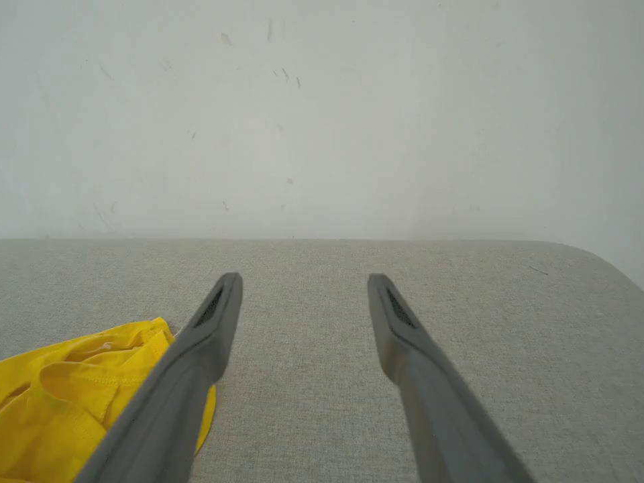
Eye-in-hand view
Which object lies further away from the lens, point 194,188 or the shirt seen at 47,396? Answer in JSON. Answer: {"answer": "point 194,188"}
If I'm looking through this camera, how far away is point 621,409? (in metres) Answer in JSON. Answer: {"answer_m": 0.239}
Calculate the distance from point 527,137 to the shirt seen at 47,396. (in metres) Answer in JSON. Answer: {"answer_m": 0.628}
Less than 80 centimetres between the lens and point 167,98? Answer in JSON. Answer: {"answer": true}
